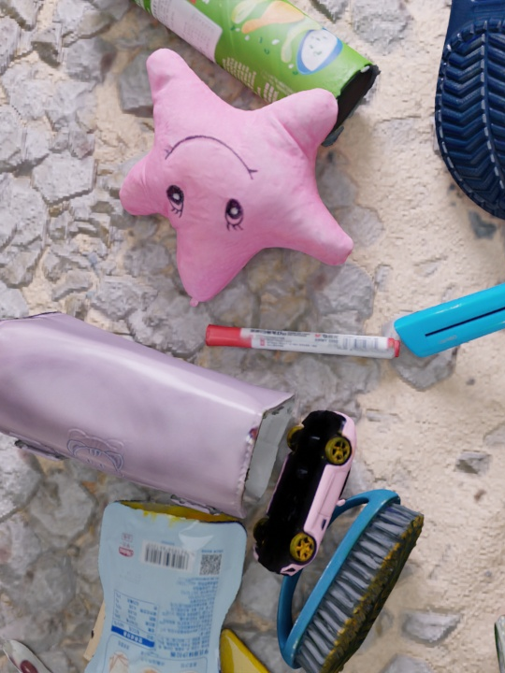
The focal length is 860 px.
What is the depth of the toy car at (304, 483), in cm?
61.4
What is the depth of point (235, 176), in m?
0.582
